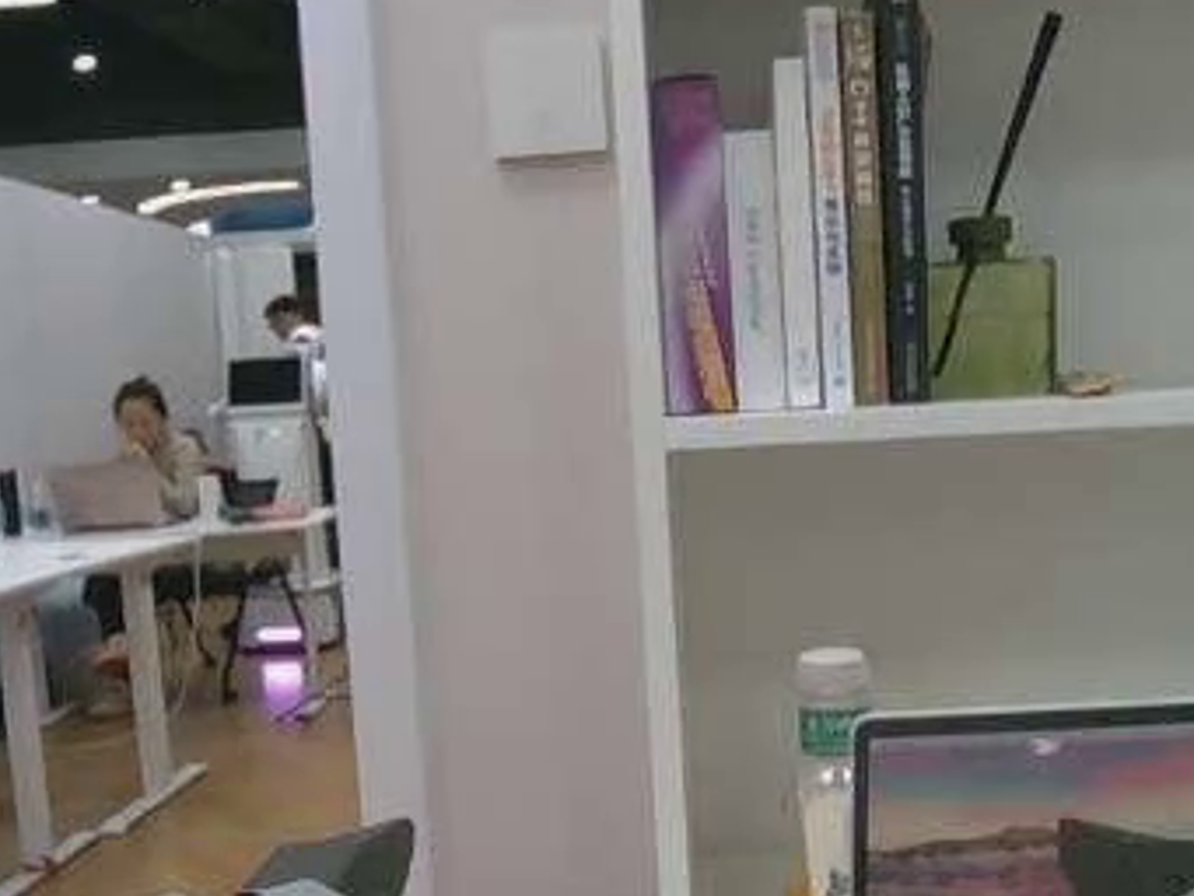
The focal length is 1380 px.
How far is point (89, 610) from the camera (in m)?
4.695
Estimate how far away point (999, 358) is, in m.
0.904
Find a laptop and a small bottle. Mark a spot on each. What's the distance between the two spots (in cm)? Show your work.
Laptop: at (96, 495), depth: about 437.1 cm
Small bottle: at (828, 677), depth: about 80.0 cm
Offset across the image: about 191.8 cm
Depth offset = 437.1 - 80.0 = 357.1 cm
Distance = sqrt(offset across the image^2 + depth offset^2) = sqrt(191.8^2 + 357.1^2) = 405.3 cm
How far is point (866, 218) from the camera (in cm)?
83.1
